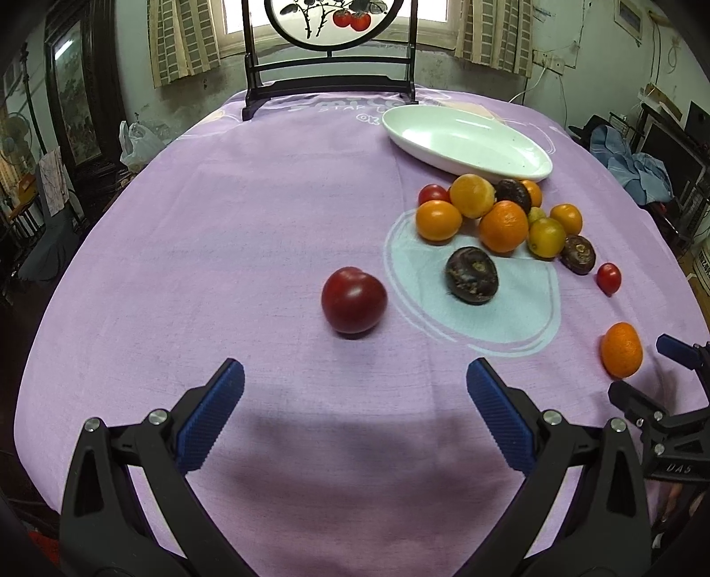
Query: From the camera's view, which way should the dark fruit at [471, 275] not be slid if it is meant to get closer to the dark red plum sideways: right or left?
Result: right
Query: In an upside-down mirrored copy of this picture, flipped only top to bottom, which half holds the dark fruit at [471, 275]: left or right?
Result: right
